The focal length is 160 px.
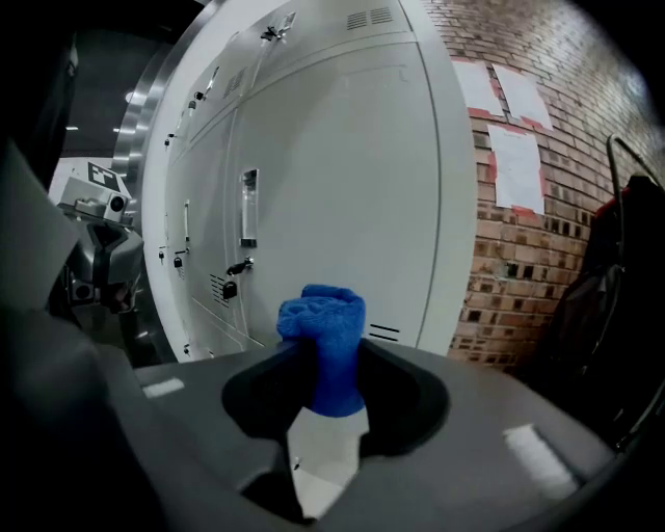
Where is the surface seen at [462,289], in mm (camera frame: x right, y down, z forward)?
(103, 22, 104)

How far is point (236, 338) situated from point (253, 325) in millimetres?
93

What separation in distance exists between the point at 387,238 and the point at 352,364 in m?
0.10

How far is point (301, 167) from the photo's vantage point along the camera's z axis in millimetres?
148

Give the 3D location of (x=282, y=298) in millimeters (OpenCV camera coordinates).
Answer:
(-67, 47, 191)

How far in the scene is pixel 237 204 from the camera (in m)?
0.20

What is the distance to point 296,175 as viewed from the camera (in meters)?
0.15

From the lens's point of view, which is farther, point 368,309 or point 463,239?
point 368,309

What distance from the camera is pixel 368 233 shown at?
13.2 cm

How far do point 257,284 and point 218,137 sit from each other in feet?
0.96

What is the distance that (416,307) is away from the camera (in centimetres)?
12.4

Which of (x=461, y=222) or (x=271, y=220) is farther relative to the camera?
(x=271, y=220)

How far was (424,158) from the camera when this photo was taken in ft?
0.33

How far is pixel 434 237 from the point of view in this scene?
109 millimetres

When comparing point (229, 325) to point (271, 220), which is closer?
point (271, 220)

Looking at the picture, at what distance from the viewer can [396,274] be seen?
127 millimetres

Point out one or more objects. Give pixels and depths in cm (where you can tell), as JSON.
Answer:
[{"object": "brick wall", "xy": [519, 209]}, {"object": "folded blue cloth", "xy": [324, 334], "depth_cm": 8.3}]

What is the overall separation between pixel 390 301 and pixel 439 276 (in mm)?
47
